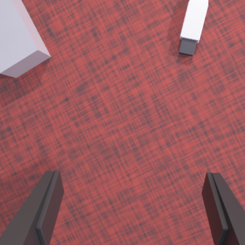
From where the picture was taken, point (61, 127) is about 24.0 cm away.
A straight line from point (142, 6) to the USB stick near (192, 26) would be 4.8 cm long.
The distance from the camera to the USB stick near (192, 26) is 20.8 cm.
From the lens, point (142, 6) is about 22.5 cm away.
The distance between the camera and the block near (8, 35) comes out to 22.4 cm.
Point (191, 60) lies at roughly 21.7 cm from the camera.
